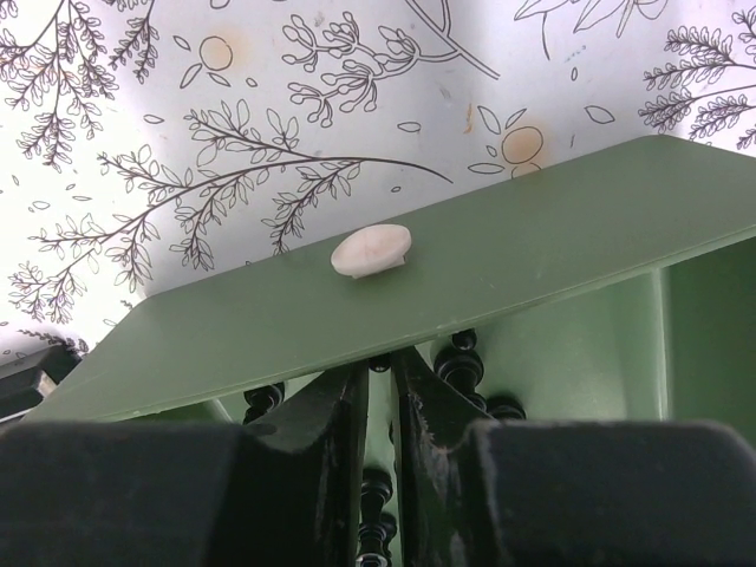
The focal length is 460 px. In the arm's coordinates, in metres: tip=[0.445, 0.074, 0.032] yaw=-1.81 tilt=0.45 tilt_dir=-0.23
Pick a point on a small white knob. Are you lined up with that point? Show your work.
Small white knob: at (376, 248)
Where the gripper would land: (378, 317)
Error right in the image ≈ 0.001 m
Error up in the image ≈ 0.040 m
Image right, in the arm's axes = (cos(yaw), sin(yaw)) = (cos(-1.81), sin(-1.81)) = (-0.237, -0.972)
Image up, in the arm's axes = (-sin(yaw), cos(yaw)) = (0.972, -0.237)
Move = error right × image right + error up × image up = 0.001 × (-0.237, -0.972) + 0.040 × (0.972, -0.237) = (0.039, -0.010) m
Target = tip + move = (0.445, 0.074) + (0.039, -0.010) = (0.484, 0.064) m
Length of the move = √(0.039² + (-0.010)²) = 0.040 m
Lined up (within 0.02 m)? 0.040 ≥ 0.02, so no
